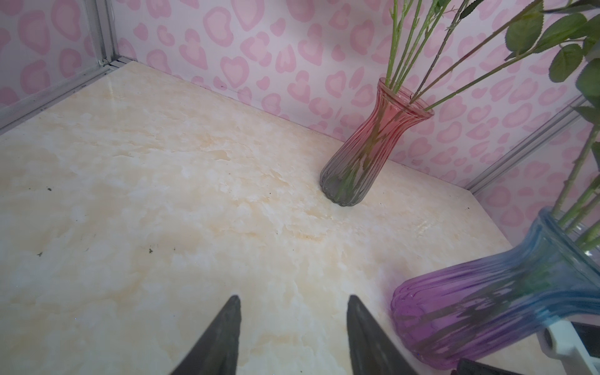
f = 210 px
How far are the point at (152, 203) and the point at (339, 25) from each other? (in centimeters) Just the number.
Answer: 51.9
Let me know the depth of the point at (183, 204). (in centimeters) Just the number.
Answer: 31.1
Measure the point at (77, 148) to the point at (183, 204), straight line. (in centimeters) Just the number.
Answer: 17.2
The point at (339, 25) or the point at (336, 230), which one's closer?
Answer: point at (336, 230)
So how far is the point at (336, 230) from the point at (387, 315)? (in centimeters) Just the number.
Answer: 14.3
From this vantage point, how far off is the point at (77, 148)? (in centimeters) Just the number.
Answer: 30.6
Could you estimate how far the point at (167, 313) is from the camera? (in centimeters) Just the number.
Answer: 22.4
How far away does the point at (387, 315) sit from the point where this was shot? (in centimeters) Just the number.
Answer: 31.8
